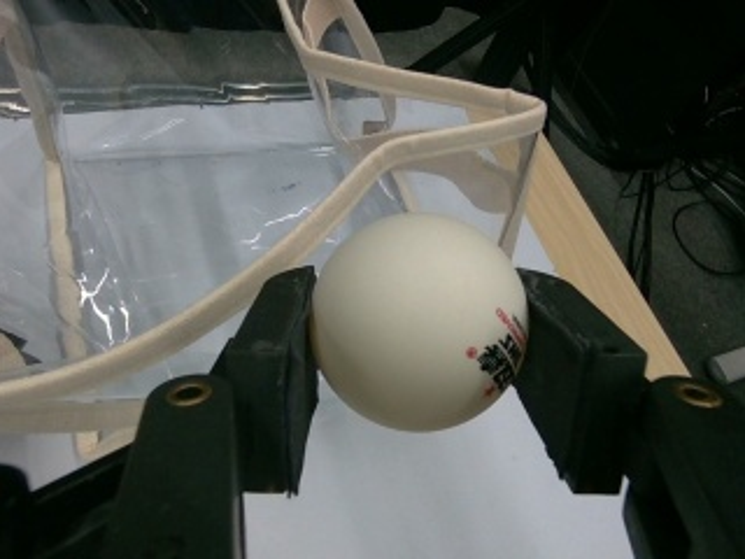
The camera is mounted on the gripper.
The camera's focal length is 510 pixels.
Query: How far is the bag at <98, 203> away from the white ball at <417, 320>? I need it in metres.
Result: About 0.326 m
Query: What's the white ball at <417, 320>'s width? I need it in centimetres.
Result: About 3.6 cm
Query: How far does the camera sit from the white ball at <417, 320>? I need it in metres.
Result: About 0.079 m
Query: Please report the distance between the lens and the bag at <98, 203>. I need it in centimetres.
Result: About 33.8 cm
